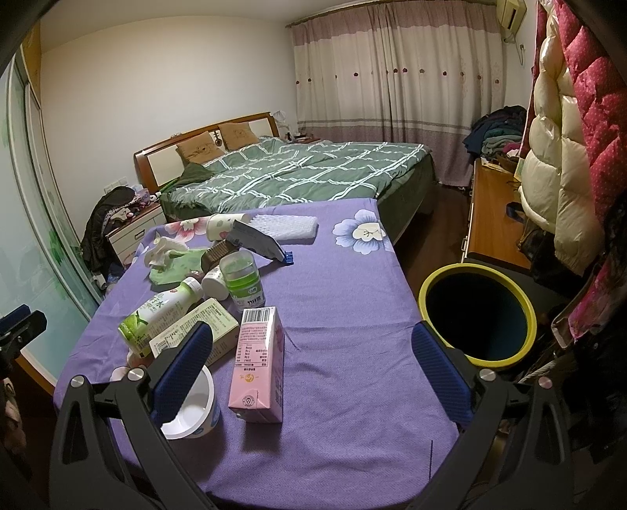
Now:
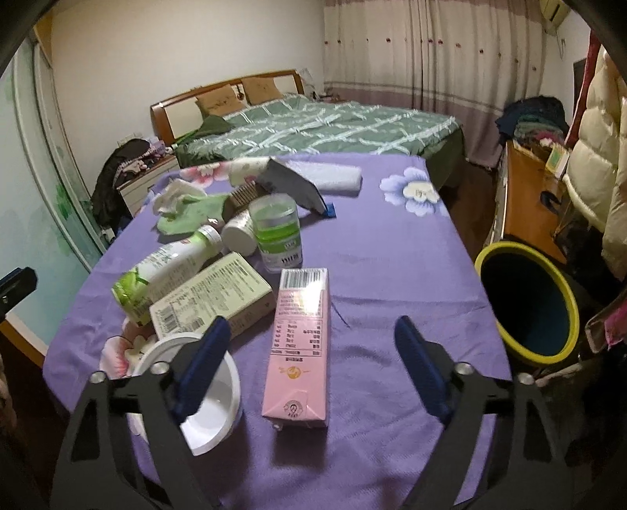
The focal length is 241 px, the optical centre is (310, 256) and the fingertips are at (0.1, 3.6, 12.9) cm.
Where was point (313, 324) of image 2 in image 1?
[262, 345]
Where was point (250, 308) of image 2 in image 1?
[223, 339]
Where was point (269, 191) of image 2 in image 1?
[237, 247]
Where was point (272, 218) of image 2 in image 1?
[237, 271]
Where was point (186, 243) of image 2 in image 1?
[174, 292]
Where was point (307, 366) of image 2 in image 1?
[258, 373]
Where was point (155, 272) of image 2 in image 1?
[152, 315]
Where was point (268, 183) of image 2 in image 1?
[236, 240]
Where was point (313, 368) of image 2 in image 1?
[262, 374]
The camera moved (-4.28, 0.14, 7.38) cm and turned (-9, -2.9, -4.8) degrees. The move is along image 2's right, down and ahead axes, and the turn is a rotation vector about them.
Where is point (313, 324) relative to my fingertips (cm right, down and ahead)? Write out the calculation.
In image 1: (262, 345)
Lens distortion: too large to triangulate
Depth by eye: about 16.2 cm
Right of the camera = (x - centre x) * depth / focal length = (313 - 310) * 16.2 / 241 = 0.2 cm
Down from the camera = (y - centre y) * depth / focal length = (324 - 256) * 16.2 / 241 = 4.6 cm
Offset = (right, down, depth) - fingertips = (0.2, 4.6, 16.2) - (0.1, 3.6, 12.9) = (0.1, 1.0, 3.3) cm
Between the fingers? no
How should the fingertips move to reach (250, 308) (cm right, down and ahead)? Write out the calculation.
In image 1: (223, 339)
Lens distortion: too large to triangulate
Depth by eye: about 20.8 cm
Right of the camera: about -5.4 cm
Down from the camera: about 4.7 cm
Offset = (right, down, depth) - fingertips = (-5.4, 4.7, 20.8) - (0.1, 3.6, 12.9) = (-5.5, 1.1, 7.9) cm
Between the fingers? no
